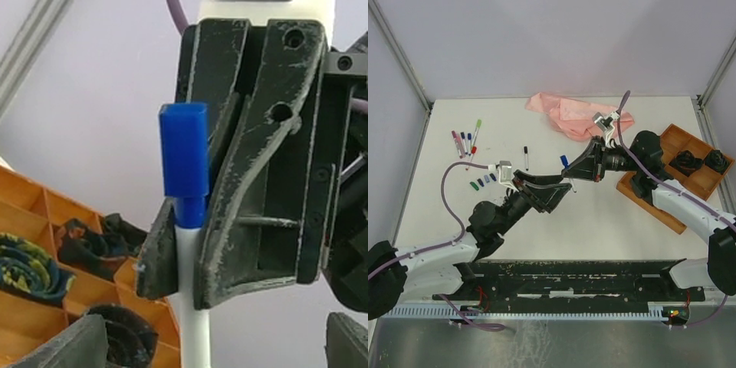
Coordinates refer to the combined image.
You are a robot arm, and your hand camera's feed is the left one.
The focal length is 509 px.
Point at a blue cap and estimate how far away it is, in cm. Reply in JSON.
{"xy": [184, 150], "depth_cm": 12.8}
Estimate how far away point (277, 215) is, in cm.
20.0
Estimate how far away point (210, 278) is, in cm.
13.8
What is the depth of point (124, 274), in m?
0.70
